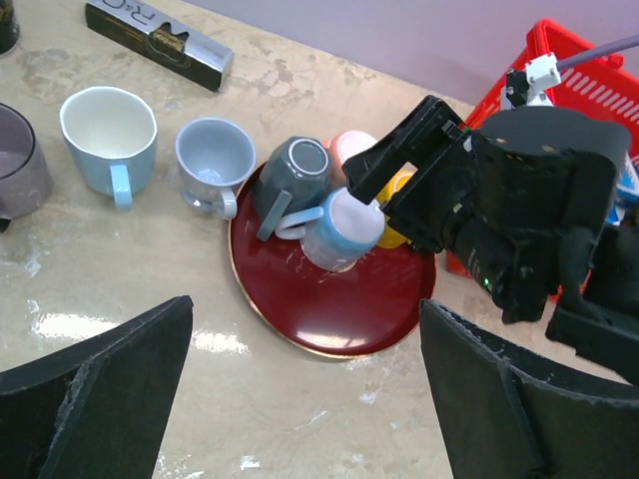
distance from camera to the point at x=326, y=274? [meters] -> 0.521 m from the camera.
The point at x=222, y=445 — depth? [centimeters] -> It's about 40.8 cm away.
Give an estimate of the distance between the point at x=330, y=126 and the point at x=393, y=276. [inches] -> I'd say 10.2 in.
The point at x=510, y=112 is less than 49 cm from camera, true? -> yes
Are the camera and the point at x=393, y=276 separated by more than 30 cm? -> yes
